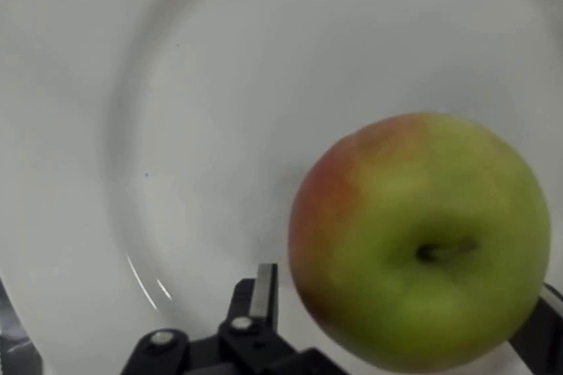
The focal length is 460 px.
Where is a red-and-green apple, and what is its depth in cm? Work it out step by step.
Pixel: (419, 245)
Opposite edges: (302, 301), (538, 183)
Span in the image = √((538 − 302)² + (301 − 183)²) = 264 px
Physical span ≈ 7.3 cm
Depth = focal length × physical span / span in the image = 460 × 7.3 / 264 = 12.7 cm
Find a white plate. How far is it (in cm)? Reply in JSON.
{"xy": [171, 99], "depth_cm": 17.0}
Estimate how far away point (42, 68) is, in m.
0.16
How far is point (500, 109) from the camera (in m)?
0.16
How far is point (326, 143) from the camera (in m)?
0.17
